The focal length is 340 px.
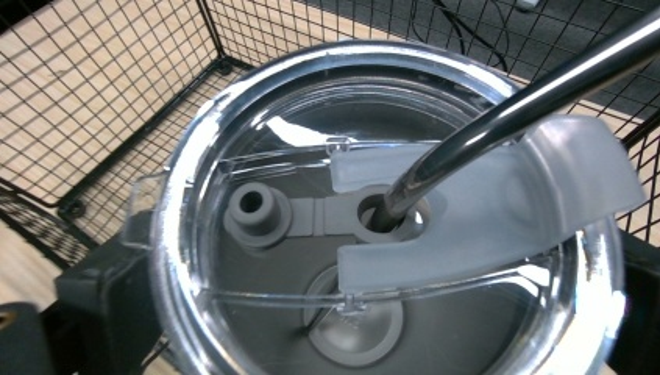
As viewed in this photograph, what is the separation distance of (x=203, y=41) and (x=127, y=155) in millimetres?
148

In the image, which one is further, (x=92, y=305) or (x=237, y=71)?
(x=237, y=71)

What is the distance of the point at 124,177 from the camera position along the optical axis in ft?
0.911

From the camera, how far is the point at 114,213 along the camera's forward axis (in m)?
0.262

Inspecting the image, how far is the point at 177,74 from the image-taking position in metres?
0.334

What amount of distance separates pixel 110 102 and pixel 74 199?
100 millimetres

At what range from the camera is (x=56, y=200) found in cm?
27.2

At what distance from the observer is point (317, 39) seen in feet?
1.148

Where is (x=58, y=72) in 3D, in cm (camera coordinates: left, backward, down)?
(27.9, -34.6, -11.8)

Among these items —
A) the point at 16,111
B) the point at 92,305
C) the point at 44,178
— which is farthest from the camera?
the point at 16,111

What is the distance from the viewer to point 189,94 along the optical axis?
0.320 metres

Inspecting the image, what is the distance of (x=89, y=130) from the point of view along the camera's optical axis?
1.006 ft

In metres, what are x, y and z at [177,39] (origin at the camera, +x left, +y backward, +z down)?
(0.164, -0.361, -0.158)

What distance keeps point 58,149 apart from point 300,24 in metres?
0.261

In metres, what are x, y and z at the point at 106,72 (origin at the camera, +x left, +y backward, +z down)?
(0.226, -0.342, -0.116)

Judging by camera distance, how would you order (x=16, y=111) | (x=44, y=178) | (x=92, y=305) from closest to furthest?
(x=92, y=305)
(x=44, y=178)
(x=16, y=111)

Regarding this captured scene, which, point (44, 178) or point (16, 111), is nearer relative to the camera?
point (44, 178)

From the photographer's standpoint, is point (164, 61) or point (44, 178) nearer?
point (44, 178)

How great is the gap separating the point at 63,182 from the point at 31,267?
0.235 feet

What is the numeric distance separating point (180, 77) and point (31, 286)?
0.211m

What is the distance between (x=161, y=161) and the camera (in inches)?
11.17

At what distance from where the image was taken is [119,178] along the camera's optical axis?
0.277 meters
